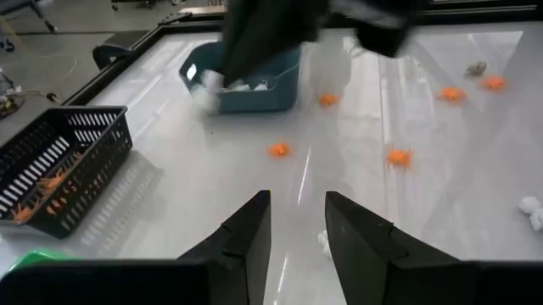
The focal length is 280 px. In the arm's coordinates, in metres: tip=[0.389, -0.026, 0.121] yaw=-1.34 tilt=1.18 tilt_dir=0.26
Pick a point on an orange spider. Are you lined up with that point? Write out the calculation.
Orange spider: pixel (495, 83)
Spot straight below the gripper: below the picture
Gap right in the picture ≈ 0.264 m
Gap up in the picture ≈ 0.249 m
Picture right, in the arm's axes = (cos(yaw), sin(yaw)) = (cos(-1.34), sin(-1.34)) = (0.229, -0.973)
Picture up, in the arm's axes = (-sin(yaw), cos(yaw)) = (0.973, 0.229)
Move = gap right × picture right + gap up × picture up = 0.264 × (0.229, -0.973) + 0.249 × (0.973, 0.229) = (0.303, -0.200) m
Target = tip + move = (0.389, -0.026) + (0.303, -0.200) = (0.692, -0.226) m
Length of the move = √(0.303² + (-0.200)²) = 0.363 m
Lined up (within 0.02 m)? 0.363 ≥ 0.02, so no
